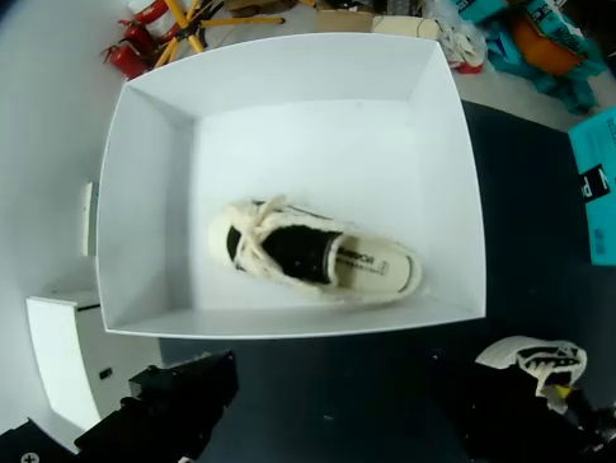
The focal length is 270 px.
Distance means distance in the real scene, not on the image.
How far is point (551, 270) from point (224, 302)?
0.528 m

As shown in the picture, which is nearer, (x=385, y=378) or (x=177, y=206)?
(x=385, y=378)

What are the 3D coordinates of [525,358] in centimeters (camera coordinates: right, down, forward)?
(30.4, 16.9, 25.3)

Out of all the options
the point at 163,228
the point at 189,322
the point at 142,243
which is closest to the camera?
the point at 189,322

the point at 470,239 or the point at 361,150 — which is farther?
the point at 361,150

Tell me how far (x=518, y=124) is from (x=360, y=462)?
2.105 feet

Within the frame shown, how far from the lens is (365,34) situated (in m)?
0.226

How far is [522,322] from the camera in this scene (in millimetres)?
307

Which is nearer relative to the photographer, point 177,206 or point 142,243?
point 142,243

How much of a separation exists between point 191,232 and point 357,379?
1.024 ft

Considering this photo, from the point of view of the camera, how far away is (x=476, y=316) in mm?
186

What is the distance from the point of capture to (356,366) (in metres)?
0.323

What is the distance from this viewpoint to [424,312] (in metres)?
0.229

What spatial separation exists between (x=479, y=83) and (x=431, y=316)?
1426mm

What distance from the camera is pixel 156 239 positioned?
34.3 centimetres

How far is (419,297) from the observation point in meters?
0.314

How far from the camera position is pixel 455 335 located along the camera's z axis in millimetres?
316

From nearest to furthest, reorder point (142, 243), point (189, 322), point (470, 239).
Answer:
point (470, 239)
point (189, 322)
point (142, 243)

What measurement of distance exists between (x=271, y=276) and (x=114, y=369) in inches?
31.05

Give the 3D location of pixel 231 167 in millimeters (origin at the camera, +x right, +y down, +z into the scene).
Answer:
(-109, -93, 367)

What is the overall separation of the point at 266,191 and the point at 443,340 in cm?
32.0

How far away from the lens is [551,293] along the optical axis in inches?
12.04

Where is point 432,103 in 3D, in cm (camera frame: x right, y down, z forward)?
(14.2, -15.7, 26.9)
